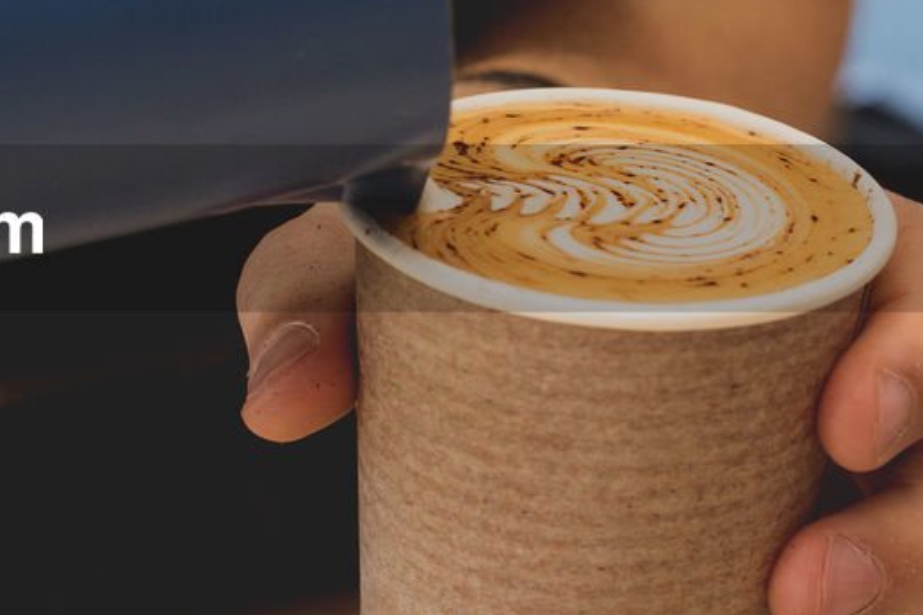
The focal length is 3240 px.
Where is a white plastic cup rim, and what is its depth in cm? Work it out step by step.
Position in the image: (645, 312)
Edge pixels: (364, 245), (897, 234)
Span in pixels = sqrt((897 - 364)^2 + (245 - 234)^2) = 533 px
Actual span ≈ 7.8 cm
Distance from the camera = focal length * actual span / span in pixels = 3240 * 7.8 / 533 = 47.4 cm
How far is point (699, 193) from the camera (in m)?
0.52
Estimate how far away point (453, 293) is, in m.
0.48
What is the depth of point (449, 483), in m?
0.49
